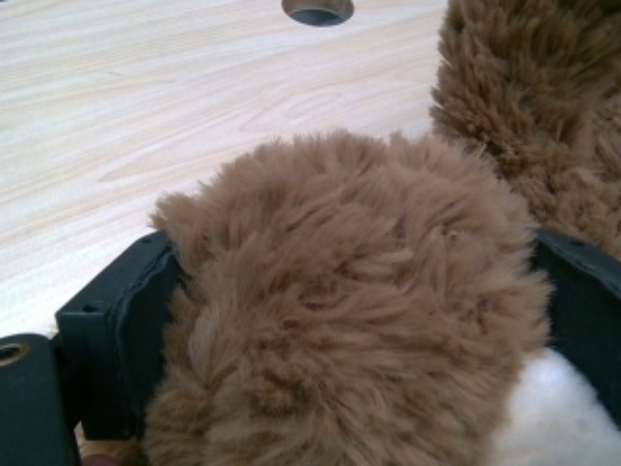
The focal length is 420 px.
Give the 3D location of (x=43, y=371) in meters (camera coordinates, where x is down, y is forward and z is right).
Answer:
(0.020, 0.060, -0.038)

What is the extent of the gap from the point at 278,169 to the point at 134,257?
0.035 m

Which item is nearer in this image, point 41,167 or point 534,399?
point 534,399

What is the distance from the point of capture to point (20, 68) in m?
0.240

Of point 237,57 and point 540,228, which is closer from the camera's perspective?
point 540,228

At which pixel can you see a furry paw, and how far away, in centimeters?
(344, 292), 8.0 centimeters

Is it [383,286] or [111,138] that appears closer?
[383,286]

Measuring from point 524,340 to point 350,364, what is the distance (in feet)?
0.113

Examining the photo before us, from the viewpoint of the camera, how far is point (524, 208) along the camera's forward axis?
95 mm

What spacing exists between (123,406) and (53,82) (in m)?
0.229

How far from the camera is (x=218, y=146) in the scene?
21.7cm

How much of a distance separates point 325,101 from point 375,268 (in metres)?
0.177

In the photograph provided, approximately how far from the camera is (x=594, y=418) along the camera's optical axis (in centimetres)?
7.2

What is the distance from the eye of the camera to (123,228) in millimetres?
189

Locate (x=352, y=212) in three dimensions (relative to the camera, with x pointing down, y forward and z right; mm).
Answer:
(-4, 86, 9)

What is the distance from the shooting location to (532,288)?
0.279ft

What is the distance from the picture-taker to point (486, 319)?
0.080m

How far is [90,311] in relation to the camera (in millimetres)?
68
